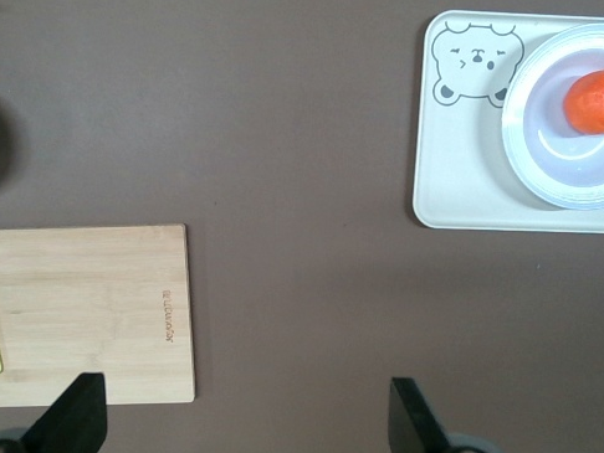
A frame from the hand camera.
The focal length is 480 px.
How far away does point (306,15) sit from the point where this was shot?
58.1 centimetres
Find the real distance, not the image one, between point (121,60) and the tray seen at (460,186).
45.1 centimetres
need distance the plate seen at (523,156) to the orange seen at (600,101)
10.2 centimetres
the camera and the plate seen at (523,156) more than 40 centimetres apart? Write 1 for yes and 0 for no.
1
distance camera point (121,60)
57.3 centimetres
